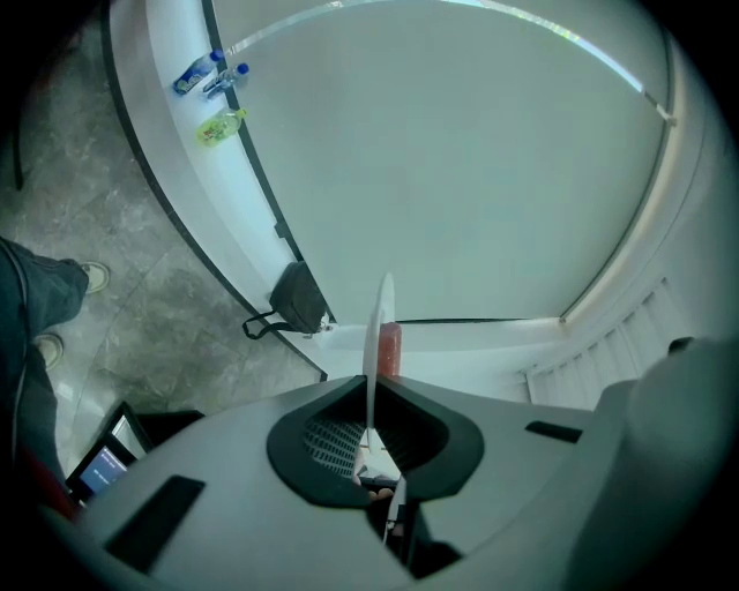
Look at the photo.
1. What's the camera's distance to point <236, 172>, in inches?
Around 21.4 inches
2. How far back from the lens is point <500, 376>, in inches?
Around 70.5 inches
3. farther from camera: point <231, 201> or point <445, 335>?
Point <445, 335>
4. Now find how far point <500, 376> is from point <231, 201>. Report lengths in inches.
Around 116.4 inches
5. How far does the camera sit from point <313, 352>, in inches?
Around 58.8 inches
6. how far is it point <236, 172> to point <445, 335>
Report lengths in inches.
Around 63.6 inches
